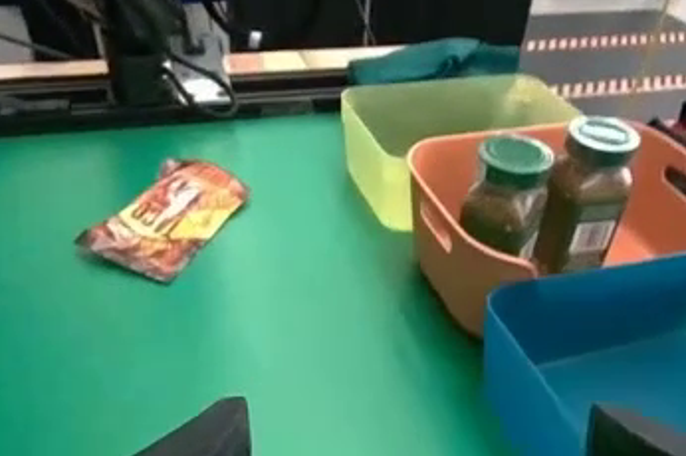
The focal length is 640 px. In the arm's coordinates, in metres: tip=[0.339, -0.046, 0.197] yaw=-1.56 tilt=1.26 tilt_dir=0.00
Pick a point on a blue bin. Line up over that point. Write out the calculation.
Blue bin: pixel (681, 336)
Spot straight below the gripper: below the image
Gap right in the image ≈ 0.208 m
Gap up in the image ≈ 0.251 m
Image right, in the arm's axes = (cos(yaw), sin(yaw)) = (cos(-1.56), sin(-1.56)) = (0.011, -1.000)
Image up, in the arm's axes = (-sin(yaw), cos(yaw)) = (1.000, 0.011)
Move = gap right × image right + gap up × image up = 0.208 × (0.011, -1.000) + 0.251 × (1.000, 0.011) = (0.253, -0.205) m
New position = tip + move = (0.339, -0.046) + (0.253, -0.205) = (0.592, -0.251) m
Length of the move = √(0.253² + (-0.205)²) = 0.326 m
Lined up before moving (within 0.02 m)? 0.326 ≥ 0.02, so no
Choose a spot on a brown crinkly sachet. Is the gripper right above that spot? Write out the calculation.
Brown crinkly sachet: pixel (151, 236)
Spot straight below the gripper: below the image
Gap right in the image ≈ -0.155 m
Gap up in the image ≈ 0.316 m
Image right, in the arm's axes = (cos(yaw), sin(yaw)) = (cos(-1.56), sin(-1.56)) = (0.011, -1.000)
Image up, in the arm's axes = (-sin(yaw), cos(yaw)) = (1.000, 0.011)
Move = gap right × image right + gap up × image up = -0.155 × (0.011, -1.000) + 0.316 × (1.000, 0.011) = (0.314, 0.158) m
New position = tip + move = (0.339, -0.046) + (0.314, 0.158) = (0.653, 0.112) m
Length of the move = √(0.314² + 0.158²) = 0.352 m
Lined up (within 0.02 m)? 0.352 ≥ 0.02, so no
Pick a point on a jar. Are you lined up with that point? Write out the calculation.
Jar: pixel (504, 201)
Spot straight below the gripper: below the image
Gap right in the image ≈ 0.075 m
Gap up in the image ≈ 0.263 m
Image right, in the arm's axes = (cos(yaw), sin(yaw)) = (cos(-1.56), sin(-1.56)) = (0.011, -1.000)
Image up, in the arm's axes = (-sin(yaw), cos(yaw)) = (1.000, 0.011)
Move = gap right × image right + gap up × image up = 0.075 × (0.011, -1.000) + 0.263 × (1.000, 0.011) = (0.264, -0.072) m
New position = tip + move = (0.339, -0.046) + (0.264, -0.072) = (0.603, -0.118) m
Length of the move = √(0.264² + (-0.072)²) = 0.274 m
Lined up (within 0.02 m)? 0.274 ≥ 0.02, so no
